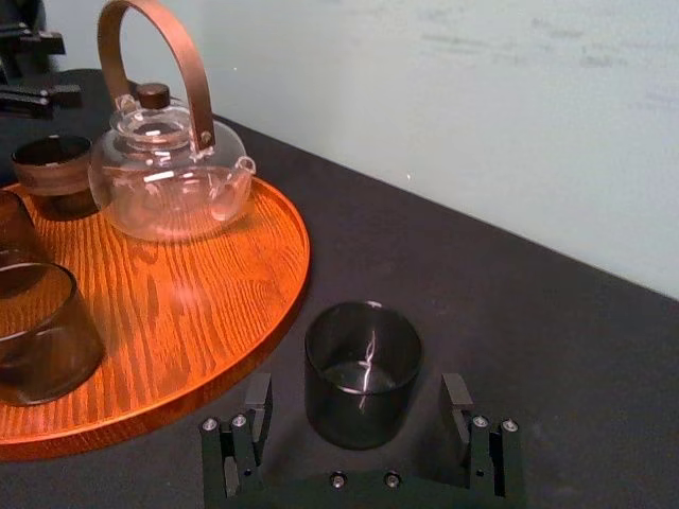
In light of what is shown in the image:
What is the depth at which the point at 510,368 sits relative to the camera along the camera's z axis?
29.1 centimetres

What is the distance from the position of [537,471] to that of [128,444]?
23.3cm

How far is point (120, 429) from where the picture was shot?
23.0 cm

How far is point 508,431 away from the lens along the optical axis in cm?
14.8

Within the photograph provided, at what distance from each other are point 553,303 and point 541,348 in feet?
0.183

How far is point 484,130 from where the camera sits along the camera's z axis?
1.313 ft

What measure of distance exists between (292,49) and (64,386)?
42.5cm

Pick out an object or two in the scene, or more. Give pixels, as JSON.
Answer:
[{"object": "glass", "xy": [363, 371]}]

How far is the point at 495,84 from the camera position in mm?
373

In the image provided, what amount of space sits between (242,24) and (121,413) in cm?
48.8

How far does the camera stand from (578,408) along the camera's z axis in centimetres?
26.9

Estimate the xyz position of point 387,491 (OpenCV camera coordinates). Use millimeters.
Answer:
(13, 66, 118)

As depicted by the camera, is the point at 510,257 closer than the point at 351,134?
Yes

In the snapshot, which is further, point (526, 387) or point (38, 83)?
point (38, 83)

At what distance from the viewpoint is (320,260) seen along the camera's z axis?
37.5 centimetres

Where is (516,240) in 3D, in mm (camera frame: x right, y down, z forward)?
(172, -21, 413)

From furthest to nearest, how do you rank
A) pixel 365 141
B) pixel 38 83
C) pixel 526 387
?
1. pixel 38 83
2. pixel 365 141
3. pixel 526 387

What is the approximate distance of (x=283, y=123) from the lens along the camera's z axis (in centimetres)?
56.6
